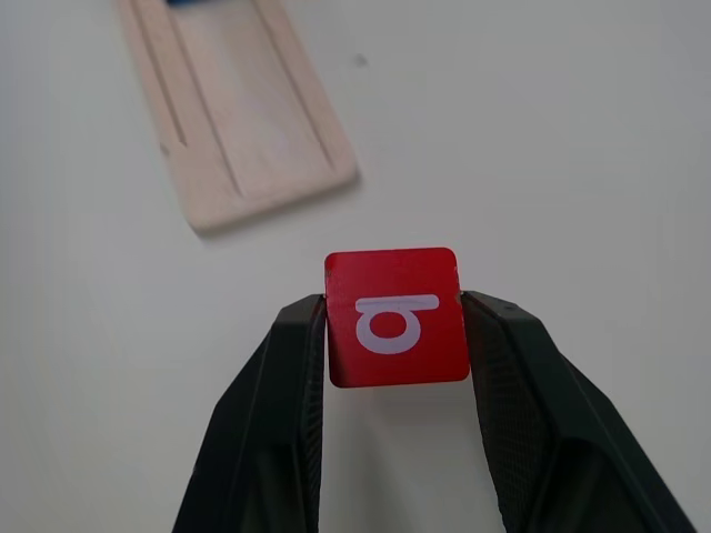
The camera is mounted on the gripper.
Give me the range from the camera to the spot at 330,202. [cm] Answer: 14.9cm.
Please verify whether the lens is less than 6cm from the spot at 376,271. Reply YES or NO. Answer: NO.
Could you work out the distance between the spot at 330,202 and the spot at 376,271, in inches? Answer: 2.2in.
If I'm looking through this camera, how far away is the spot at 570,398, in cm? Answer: 6.3cm.
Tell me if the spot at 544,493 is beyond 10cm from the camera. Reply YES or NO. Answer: NO.
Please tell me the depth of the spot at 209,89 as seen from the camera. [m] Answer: 0.156m.
